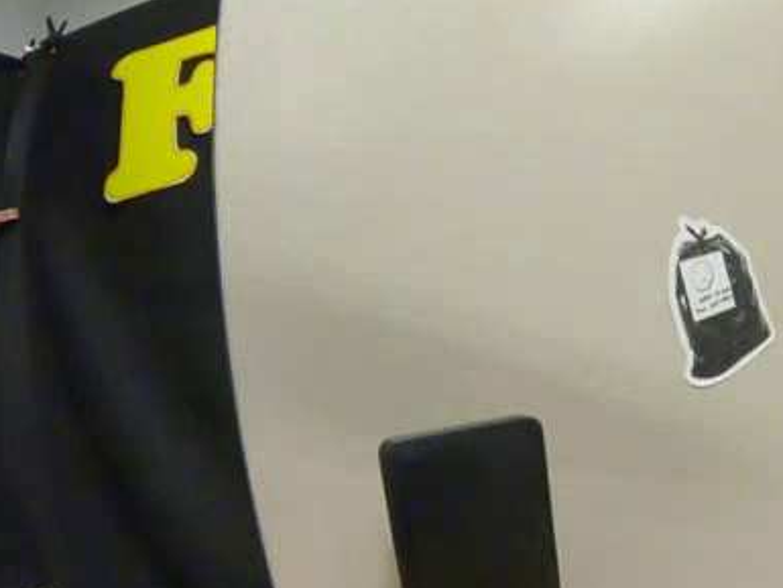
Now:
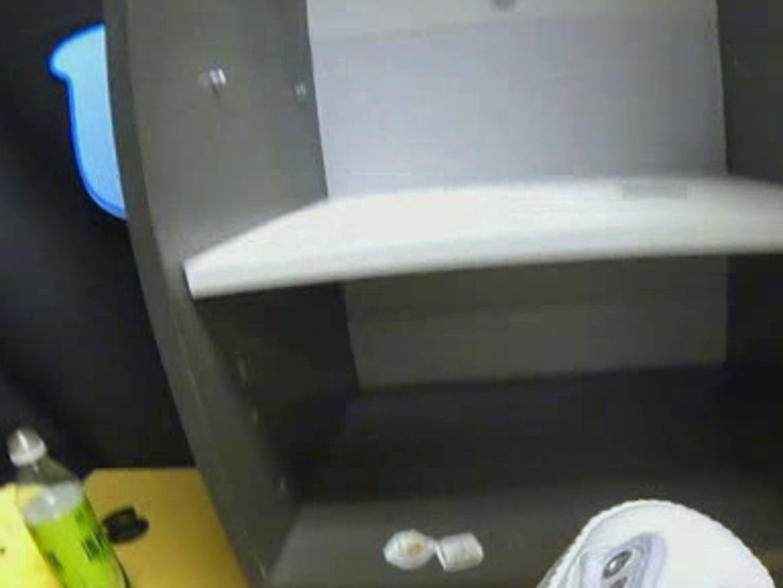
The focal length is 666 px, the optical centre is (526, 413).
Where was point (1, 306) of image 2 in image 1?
[216, 568]
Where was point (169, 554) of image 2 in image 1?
out of view
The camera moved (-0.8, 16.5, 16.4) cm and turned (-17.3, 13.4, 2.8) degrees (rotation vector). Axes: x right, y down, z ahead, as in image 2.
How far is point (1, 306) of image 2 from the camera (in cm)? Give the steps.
Match in image 1: (216, 568)
Lens distortion: too large to triangulate
Depth ≈ 55.9 cm
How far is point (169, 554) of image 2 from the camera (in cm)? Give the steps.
Match in image 1: out of view, so can't triangulate
Depth ≈ 55.2 cm
